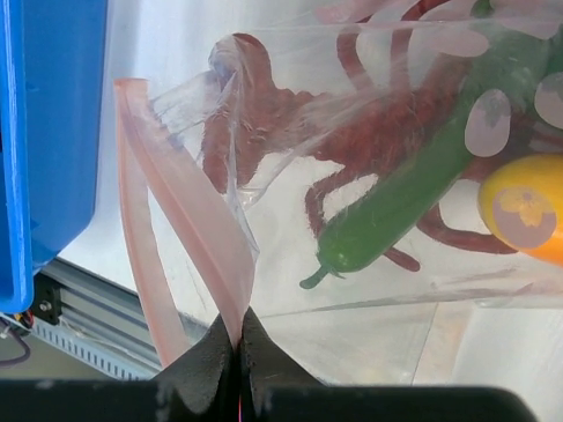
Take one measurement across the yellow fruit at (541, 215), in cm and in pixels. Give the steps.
Physical size: about 6.0 cm
Edges: (541, 155), (541, 259)
Size in the image = 259 - 155 = 104 px
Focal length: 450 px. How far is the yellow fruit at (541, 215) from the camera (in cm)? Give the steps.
Depth = focal length * physical size / size in the image = 450 * 6.0 / 104 = 26.0 cm
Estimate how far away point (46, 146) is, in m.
0.322
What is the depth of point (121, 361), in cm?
54.4
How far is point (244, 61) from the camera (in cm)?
33.4
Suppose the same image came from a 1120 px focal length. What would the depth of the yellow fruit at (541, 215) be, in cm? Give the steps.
Depth = focal length * physical size / size in the image = 1120 * 6.0 / 104 = 64.6 cm
